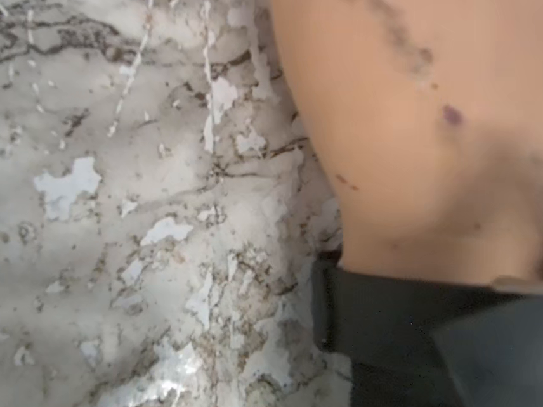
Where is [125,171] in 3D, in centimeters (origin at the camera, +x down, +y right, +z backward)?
(-0.8, -3.7, -10.3)

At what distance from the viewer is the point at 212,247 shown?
0.120 metres

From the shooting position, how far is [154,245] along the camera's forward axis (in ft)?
0.359

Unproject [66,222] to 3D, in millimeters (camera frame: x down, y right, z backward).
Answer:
(4, -49, -95)

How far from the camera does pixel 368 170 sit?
0.345 feet

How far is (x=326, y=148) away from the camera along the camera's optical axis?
0.351 feet

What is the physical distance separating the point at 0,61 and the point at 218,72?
5.5 centimetres

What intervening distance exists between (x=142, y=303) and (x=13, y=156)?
4.7cm

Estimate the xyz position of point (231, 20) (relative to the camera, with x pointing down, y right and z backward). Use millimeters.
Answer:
(-48, -12, -119)

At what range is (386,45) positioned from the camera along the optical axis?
3.87 inches

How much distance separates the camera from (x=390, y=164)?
10.4 cm

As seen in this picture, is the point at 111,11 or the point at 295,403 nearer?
the point at 111,11

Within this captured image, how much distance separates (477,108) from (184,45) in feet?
0.232

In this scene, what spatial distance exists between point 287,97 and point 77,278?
7.8 cm

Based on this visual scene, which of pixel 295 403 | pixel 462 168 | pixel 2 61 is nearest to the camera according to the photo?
pixel 2 61

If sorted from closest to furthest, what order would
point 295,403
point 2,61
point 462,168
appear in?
point 2,61
point 462,168
point 295,403

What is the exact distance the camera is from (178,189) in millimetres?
113

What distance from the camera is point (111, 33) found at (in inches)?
3.90

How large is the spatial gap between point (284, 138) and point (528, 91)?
0.059m

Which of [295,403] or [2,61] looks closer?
[2,61]

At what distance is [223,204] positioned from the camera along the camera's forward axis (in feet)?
0.398

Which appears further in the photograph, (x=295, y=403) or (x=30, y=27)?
(x=295, y=403)

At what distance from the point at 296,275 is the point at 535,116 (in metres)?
0.072
